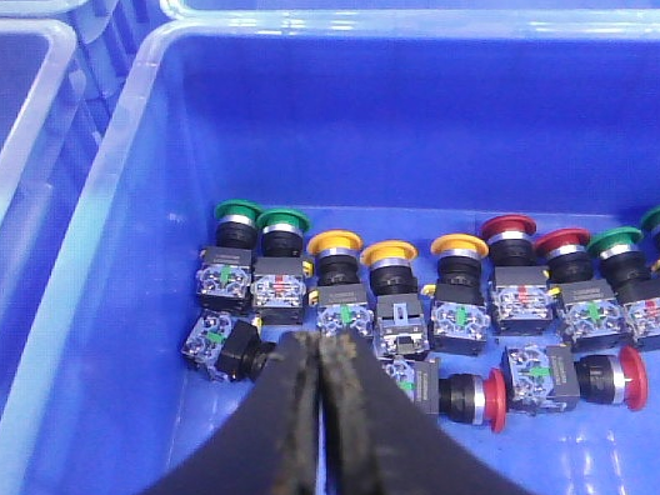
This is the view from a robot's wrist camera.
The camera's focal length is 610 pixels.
> Out of the spot at column 179, row 426 and the spot at column 94, row 221, which is closer in?
The spot at column 94, row 221
> Measure the spot at column 543, row 425 to the spot at column 215, row 109, straight line. Use cm. Roughly is fine. Write numbers in words.
Twenty-eight centimetres
> Distance of the spot at column 640, row 36 from the lens? Use cm. Roughly is fine. Write numbers in words.
Thirty-four centimetres
